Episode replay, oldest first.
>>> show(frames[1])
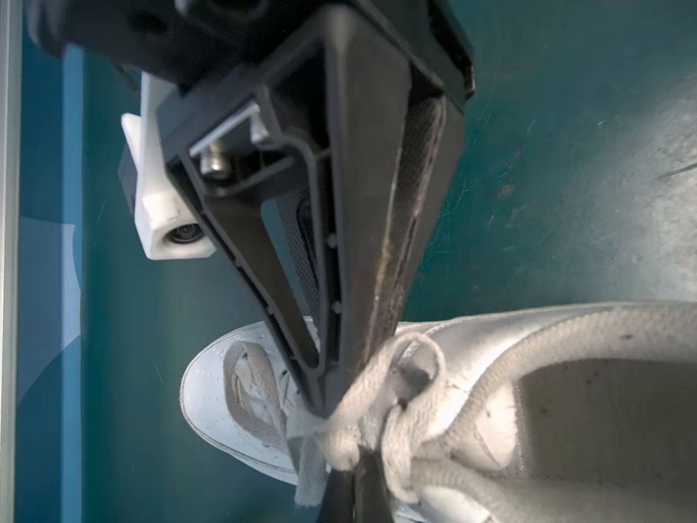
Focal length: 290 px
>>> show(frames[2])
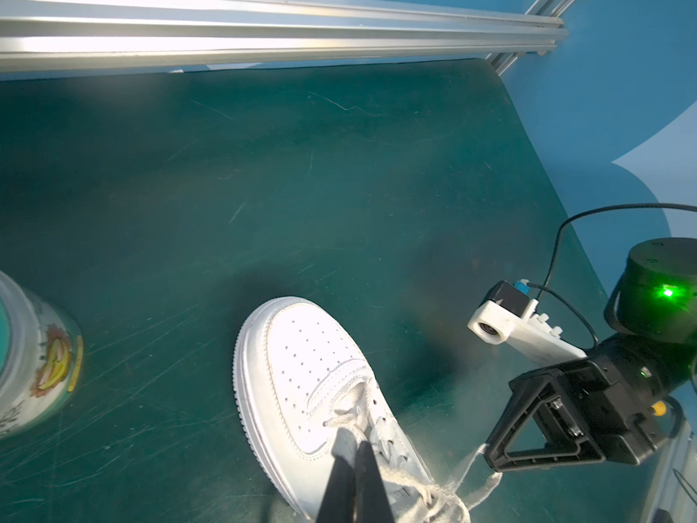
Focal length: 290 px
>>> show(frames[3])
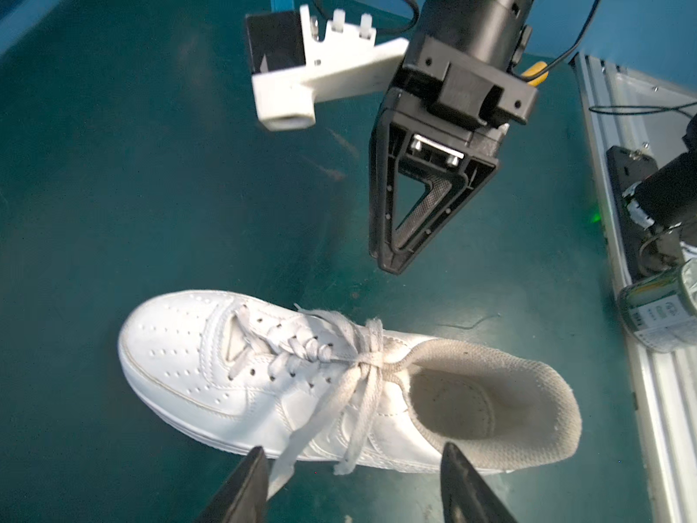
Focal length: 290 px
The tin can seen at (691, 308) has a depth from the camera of 10.2 inches.
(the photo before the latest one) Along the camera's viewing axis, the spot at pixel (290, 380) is 7.8 inches out.
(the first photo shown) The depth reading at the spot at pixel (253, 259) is 3.3 inches.
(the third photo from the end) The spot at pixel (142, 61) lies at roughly 2.4 inches from the camera.
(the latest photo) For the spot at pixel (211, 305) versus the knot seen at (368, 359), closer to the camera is the knot seen at (368, 359).
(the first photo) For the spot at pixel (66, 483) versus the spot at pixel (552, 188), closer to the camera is the spot at pixel (552, 188).
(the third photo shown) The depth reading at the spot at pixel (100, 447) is 8.0 inches.
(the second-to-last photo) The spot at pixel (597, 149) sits 20.1 inches from the camera.
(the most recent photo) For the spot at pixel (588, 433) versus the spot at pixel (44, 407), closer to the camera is the spot at pixel (44, 407).
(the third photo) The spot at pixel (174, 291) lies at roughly 10.1 inches from the camera.
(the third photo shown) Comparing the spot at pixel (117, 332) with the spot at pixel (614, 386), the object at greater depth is the spot at pixel (614, 386).
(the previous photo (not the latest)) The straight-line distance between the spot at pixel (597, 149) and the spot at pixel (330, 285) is 21.3 inches.
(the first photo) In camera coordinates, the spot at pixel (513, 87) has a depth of 7.0 inches.
